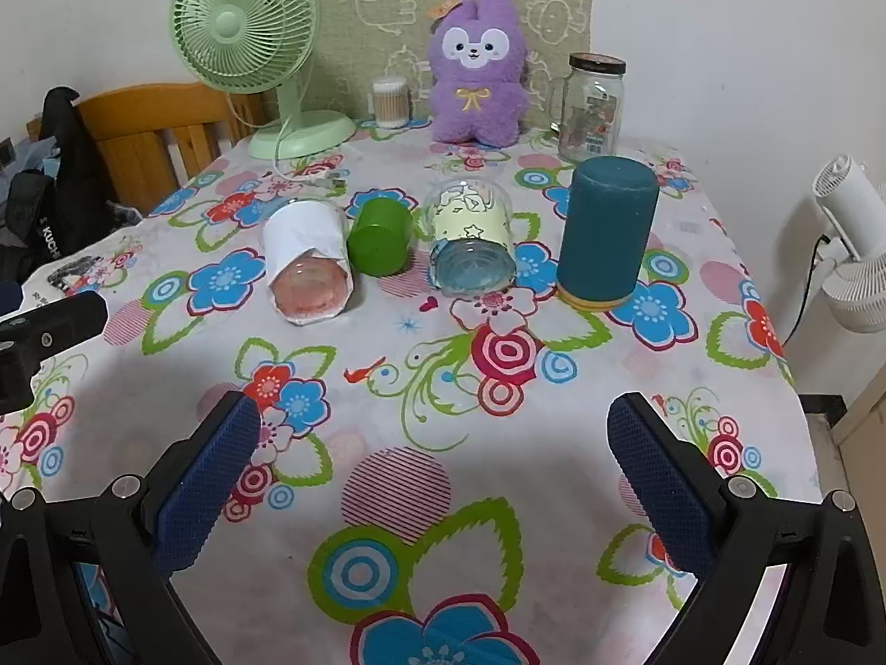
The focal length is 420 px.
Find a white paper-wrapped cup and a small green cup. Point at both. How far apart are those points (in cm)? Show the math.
White paper-wrapped cup: pixel (307, 260), depth ~ 28.0 cm
Small green cup: pixel (380, 236), depth ~ 32.6 cm
Difference across the image ~ 5.0 cm
Depth difference = 32.6 - 28.0 = 4.6 cm
Total distance = sqrt(difference across the image**2 + depth difference**2) = sqrt(5.0**2 + 4.6**2) = 6.8 cm
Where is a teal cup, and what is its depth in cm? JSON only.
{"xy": [604, 233], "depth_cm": 26.7}
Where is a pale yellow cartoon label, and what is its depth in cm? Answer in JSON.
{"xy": [468, 222], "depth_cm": 29.8}
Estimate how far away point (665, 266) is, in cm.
34.9
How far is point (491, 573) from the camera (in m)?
0.169
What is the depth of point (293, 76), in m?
0.556
